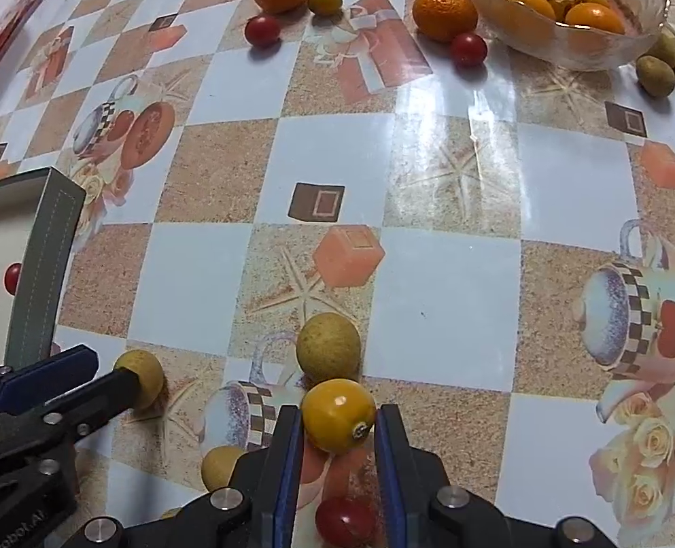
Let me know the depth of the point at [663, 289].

The camera is 5.9 inches from the point at [663, 289].

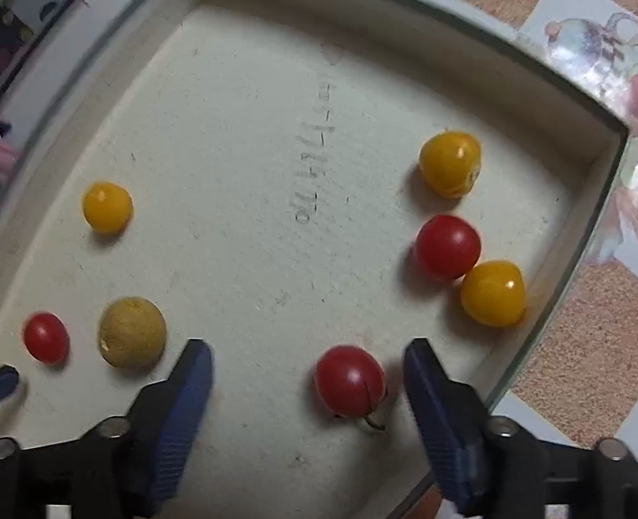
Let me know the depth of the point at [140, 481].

The camera is 2.5 inches from the point at [140, 481].

